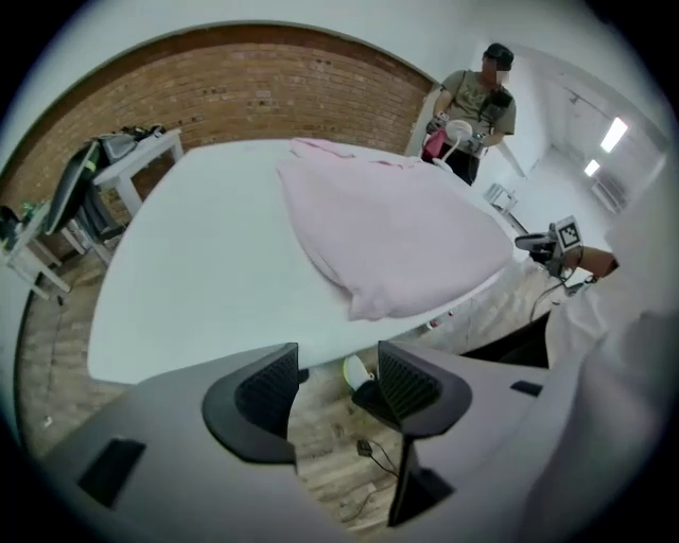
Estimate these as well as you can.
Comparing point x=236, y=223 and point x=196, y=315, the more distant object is point x=236, y=223.
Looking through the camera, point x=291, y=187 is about 9.7 inches away.
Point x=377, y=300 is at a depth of 6.1 inches.
